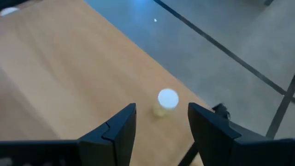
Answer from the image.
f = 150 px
**Question:** tcp to the pale yellow bottle at pixel <166, 101> along the approach axis, how far
Report lengths in centimetres. Tell me briefly.
**Answer:** Approximately 7.2 cm.

**Question:** gripper axis vs the pale yellow bottle at pixel <166, 101>: inside 2 cm? Return a boolean.
**Answer:** False

